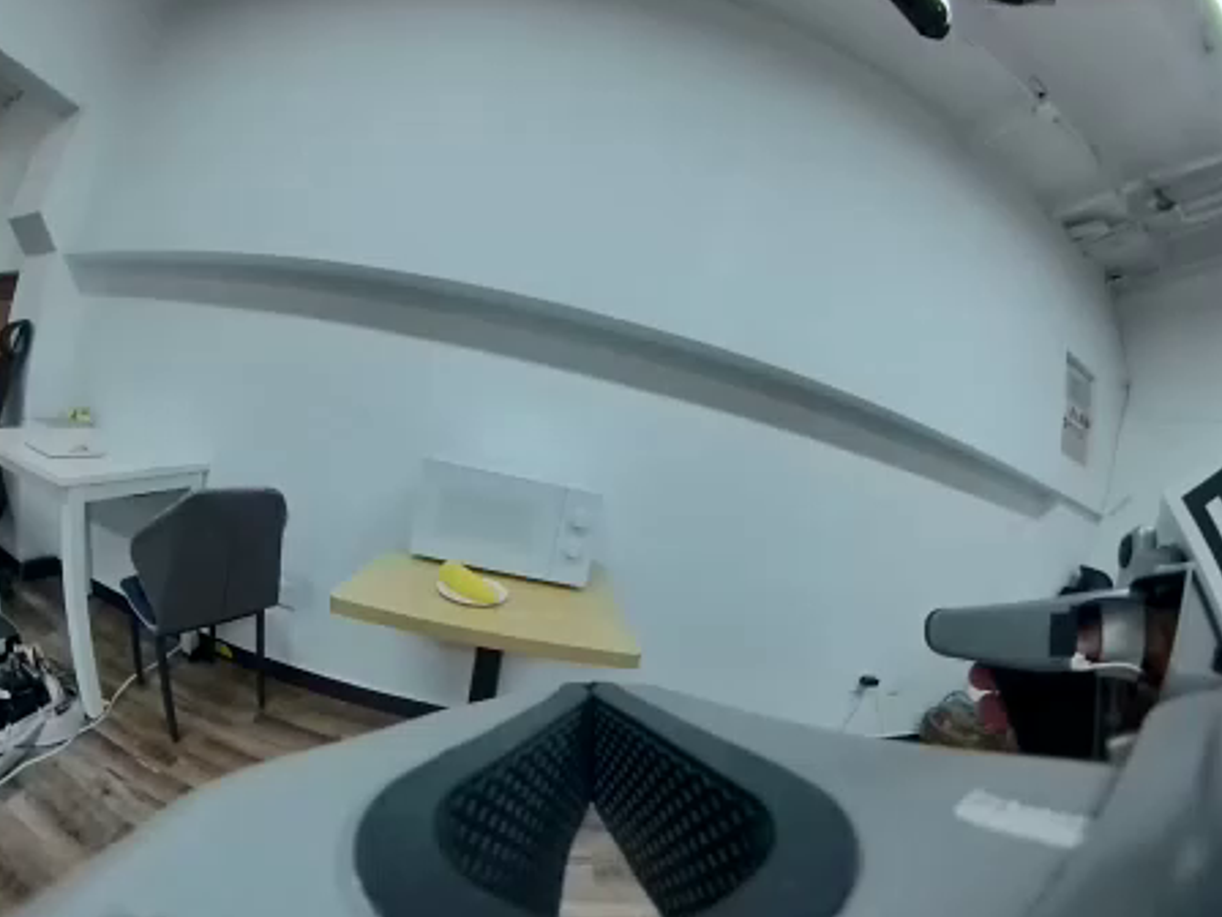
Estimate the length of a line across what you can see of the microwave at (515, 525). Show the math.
Physical span ≈ 45.1 cm
Edges: (415, 505), (594, 542)
Apparent span = √((594 − 415)² + (542 − 505)²) = 183 px
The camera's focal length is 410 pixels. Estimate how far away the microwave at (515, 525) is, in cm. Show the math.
Depth = focal length × physical span / apparent span = 410 × 45.1 / 183 = 101.0 cm
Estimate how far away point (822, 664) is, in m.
1.457
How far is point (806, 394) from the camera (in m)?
1.318
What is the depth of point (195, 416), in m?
1.202
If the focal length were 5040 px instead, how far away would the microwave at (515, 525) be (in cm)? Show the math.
Depth = focal length × physical span / apparent span = 5040 × 45.1 / 183 = 1242.1 cm
